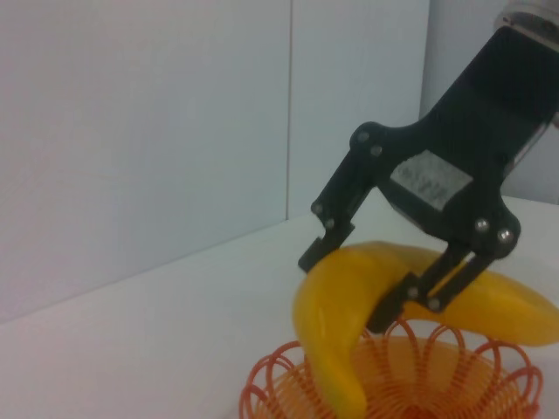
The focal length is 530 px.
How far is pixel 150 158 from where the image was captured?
48.7 cm

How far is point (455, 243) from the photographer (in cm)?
21.3

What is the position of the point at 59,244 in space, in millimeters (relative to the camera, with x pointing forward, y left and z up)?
(440, 175, -27)

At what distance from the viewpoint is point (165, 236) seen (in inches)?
20.57

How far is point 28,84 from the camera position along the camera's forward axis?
15.40 inches

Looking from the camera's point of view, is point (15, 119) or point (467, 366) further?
point (15, 119)

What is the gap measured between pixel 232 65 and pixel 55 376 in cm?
33.0

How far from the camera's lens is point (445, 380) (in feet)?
1.051

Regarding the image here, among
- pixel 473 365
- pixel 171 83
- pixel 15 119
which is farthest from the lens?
pixel 171 83

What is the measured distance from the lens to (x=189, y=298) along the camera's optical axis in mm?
469

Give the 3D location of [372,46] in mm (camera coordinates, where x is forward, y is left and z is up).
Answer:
(722, -133, 223)

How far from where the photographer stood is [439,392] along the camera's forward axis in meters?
0.316

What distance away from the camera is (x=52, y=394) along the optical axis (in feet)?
1.128

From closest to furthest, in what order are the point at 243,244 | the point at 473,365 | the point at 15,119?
the point at 473,365, the point at 15,119, the point at 243,244

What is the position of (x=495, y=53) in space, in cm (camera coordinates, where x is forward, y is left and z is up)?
(21.3, -8.8, 6.3)

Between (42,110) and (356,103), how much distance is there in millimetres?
436

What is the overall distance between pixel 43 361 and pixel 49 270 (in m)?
0.086

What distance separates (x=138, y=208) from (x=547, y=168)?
59.9 centimetres

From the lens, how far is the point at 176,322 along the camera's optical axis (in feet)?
1.412

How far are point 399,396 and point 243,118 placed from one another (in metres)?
0.343

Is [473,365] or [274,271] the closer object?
[473,365]

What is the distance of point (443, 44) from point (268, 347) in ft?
2.055

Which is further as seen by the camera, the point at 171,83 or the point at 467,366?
the point at 171,83
